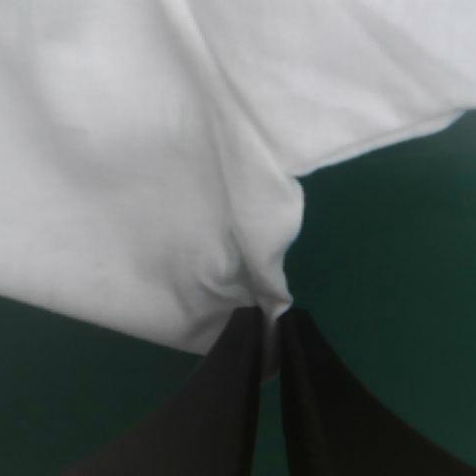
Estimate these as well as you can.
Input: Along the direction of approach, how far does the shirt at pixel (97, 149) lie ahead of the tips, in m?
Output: ~0.019 metres
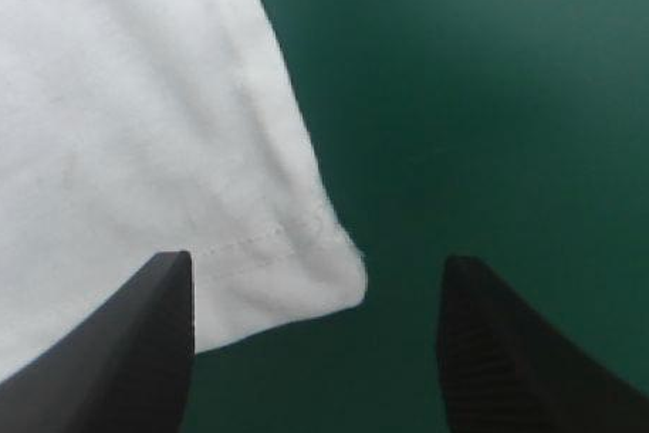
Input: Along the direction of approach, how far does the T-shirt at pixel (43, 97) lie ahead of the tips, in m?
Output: ~0.035 metres
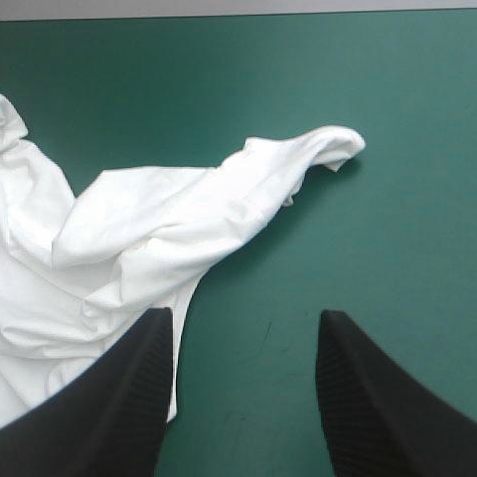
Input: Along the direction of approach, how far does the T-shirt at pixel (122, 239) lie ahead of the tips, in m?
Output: ~0.308 metres
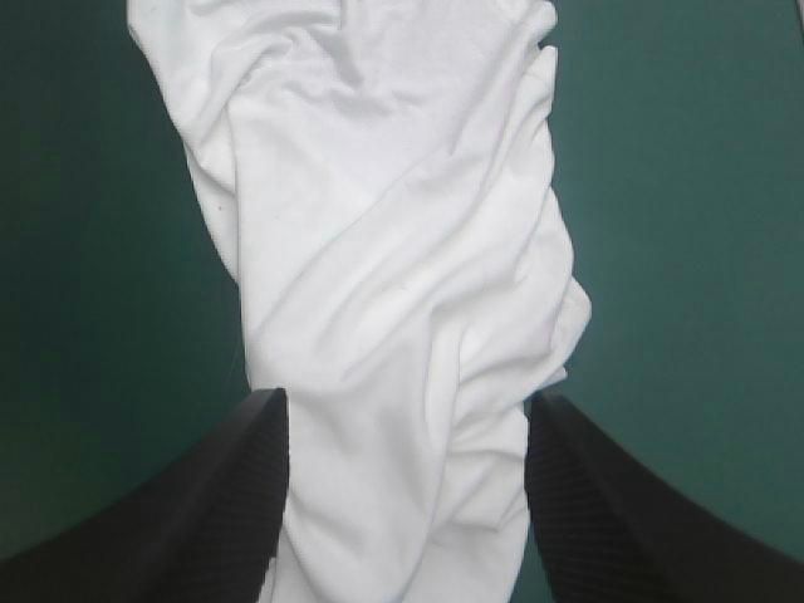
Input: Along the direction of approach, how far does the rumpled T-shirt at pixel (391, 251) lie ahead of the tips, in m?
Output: ~0.229 metres
